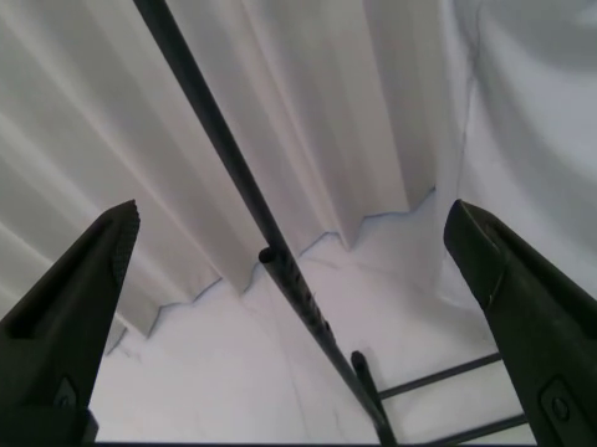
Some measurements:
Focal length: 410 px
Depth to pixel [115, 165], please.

Pixel [115, 165] appears at a camera distance of 1.006 m.

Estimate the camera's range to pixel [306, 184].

The depth of pixel [306, 184] is 1.241 m.

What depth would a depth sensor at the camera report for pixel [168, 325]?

Relative to the camera, pixel [168, 325] sits at a depth of 1.394 m.

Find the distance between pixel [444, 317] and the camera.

The picture puts pixel [444, 317] at a depth of 1.130 m.

